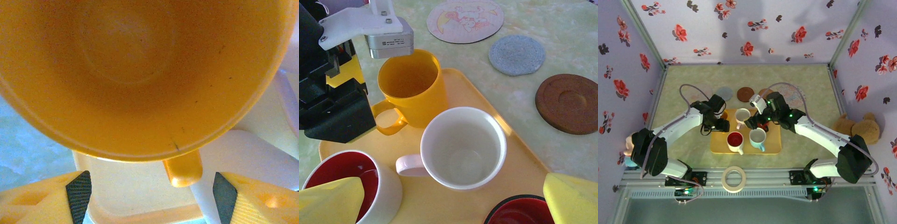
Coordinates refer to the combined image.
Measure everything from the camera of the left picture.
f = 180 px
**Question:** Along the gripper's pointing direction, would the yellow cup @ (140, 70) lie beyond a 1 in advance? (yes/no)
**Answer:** yes

